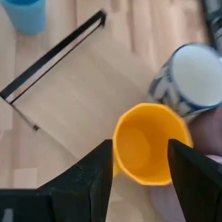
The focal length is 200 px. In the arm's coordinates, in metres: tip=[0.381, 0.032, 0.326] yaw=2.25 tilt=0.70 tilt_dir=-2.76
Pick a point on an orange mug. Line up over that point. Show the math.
Orange mug: pixel (147, 143)
Going straight down, the gripper lands at: (90, 166)
Gap right in the image ≈ 0.071 m
Gap up in the image ≈ 0.030 m
Image right, in the arm's axes = (cos(yaw), sin(yaw)) = (cos(2.25), sin(2.25)) = (-0.628, 0.778)
Image up, in the arm's axes = (-sin(yaw), cos(yaw)) = (-0.778, -0.628)
Move = gap right × image right + gap up × image up = 0.071 × (-0.628, 0.778) + 0.030 × (-0.778, -0.628) = (-0.068, 0.036) m
Target = tip + move = (0.381, 0.032) + (-0.068, 0.036) = (0.313, 0.068) m
Length of the move = √((-0.068)² + 0.036²) = 0.077 m
Lined up before moving (within 0.02 m)? 0.077 ≥ 0.02, so no
